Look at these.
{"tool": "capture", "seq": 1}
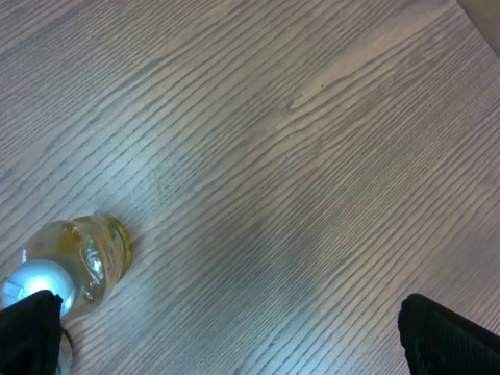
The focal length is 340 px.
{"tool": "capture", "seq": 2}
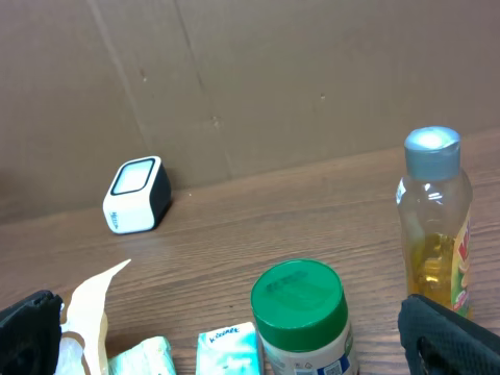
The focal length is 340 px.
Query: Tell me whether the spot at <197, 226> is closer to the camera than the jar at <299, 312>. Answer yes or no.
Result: no
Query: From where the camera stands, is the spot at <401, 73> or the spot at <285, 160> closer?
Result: Going with the spot at <401, 73>.
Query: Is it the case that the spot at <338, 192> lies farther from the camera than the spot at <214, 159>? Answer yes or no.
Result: no
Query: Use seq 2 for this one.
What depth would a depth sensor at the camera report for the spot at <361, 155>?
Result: I'd estimate 59.9cm.
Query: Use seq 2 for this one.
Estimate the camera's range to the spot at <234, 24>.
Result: I'd estimate 53.4cm.
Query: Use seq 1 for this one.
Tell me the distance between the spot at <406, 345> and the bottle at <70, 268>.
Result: Around 15.1cm, point to point.
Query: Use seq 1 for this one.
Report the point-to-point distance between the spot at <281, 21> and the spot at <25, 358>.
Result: Around 36.7cm, point to point.
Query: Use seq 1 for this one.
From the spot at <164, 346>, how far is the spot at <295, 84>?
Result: My estimate is 29.3cm.
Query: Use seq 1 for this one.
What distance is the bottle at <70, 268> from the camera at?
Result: It's about 16.5cm away.
